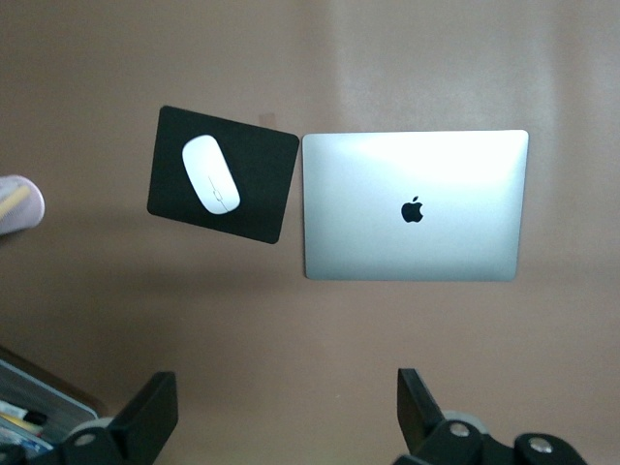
To pan the camera from the white mouse toward the laptop, which way should it turn, right or left?
right

If the arm must grab whichever item is horizontally nearer the left edge of the image, which does it take, the white mouse or the laptop?
the white mouse

Would a sticker reading 'bigger of the pair' be misplaced if it went on the white mouse rather than the laptop?
yes

